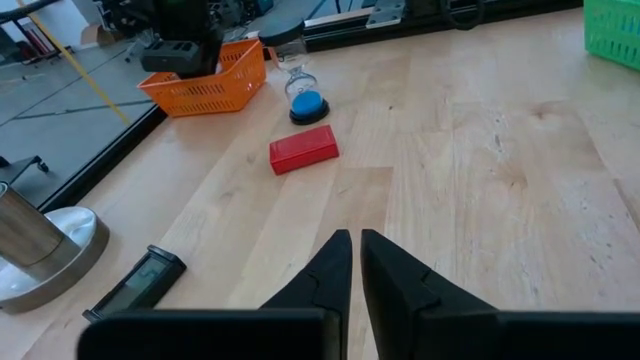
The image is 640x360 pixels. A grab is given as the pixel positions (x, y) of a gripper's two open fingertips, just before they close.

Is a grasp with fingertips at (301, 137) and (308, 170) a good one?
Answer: Yes

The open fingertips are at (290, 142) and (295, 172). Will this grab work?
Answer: Yes

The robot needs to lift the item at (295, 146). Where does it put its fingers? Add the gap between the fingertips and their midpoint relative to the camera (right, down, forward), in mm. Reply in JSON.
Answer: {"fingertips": [[268, 174], [340, 134]], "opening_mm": 79, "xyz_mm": [-16, -27, 305]}

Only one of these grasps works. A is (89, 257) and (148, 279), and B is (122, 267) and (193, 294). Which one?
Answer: B

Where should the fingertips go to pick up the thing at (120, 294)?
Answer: [[103, 344], [178, 247]]

